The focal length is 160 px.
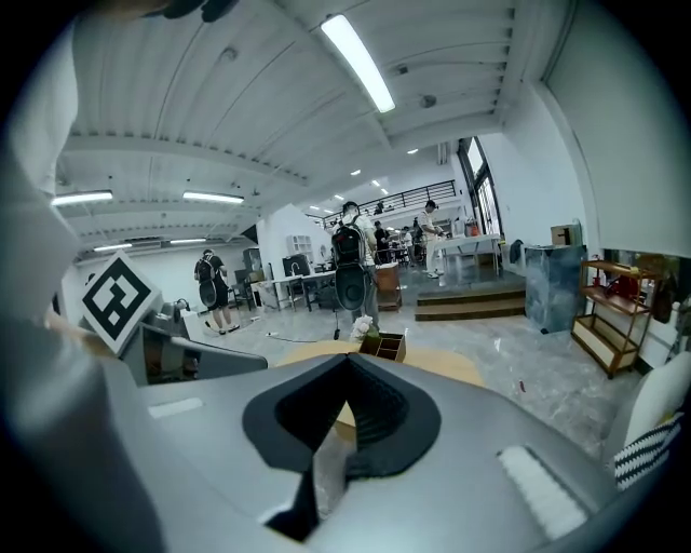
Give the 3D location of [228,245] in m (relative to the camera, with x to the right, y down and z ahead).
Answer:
(-4.369, -1.041, 5.197)

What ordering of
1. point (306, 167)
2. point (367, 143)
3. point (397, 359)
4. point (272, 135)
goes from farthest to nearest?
point (306, 167) > point (367, 143) > point (272, 135) > point (397, 359)

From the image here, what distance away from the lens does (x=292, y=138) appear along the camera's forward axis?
6.362 ft

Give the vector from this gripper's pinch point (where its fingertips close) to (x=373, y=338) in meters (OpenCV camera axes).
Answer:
(0.137, 0.267, 0.660)

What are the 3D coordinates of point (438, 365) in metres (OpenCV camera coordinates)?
(0.400, 0.399, 0.597)

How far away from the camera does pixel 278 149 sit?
6.936 feet

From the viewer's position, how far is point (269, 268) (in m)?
4.864

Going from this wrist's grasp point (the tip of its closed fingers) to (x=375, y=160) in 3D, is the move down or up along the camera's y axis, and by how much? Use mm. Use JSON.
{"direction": "up", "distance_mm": 2106}

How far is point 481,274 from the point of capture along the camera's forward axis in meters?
2.620

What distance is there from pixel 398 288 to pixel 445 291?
75.6cm

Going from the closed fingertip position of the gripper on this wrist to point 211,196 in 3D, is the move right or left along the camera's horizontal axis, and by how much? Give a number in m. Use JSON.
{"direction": "left", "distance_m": 2.469}

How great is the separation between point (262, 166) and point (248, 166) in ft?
0.924

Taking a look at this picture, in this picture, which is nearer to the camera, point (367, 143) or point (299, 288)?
point (367, 143)

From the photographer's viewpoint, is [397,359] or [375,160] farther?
[375,160]

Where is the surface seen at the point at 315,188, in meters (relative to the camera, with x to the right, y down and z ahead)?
(-0.693, -1.918, 3.375)

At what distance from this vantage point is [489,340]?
3.921 ft

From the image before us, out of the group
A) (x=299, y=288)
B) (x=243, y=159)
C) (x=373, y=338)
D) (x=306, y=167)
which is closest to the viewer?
(x=373, y=338)

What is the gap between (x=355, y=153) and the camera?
2.625 metres

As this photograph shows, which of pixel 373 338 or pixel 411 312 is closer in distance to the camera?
pixel 373 338

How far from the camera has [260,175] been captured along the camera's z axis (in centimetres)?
257.5

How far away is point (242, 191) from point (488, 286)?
5.051 metres

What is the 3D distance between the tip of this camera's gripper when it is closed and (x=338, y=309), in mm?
3322

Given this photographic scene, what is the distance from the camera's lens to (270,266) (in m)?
4.846

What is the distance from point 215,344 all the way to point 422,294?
143.48 inches

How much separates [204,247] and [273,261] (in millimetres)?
2851

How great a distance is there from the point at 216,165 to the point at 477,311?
4506 mm

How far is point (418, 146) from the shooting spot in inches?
82.82
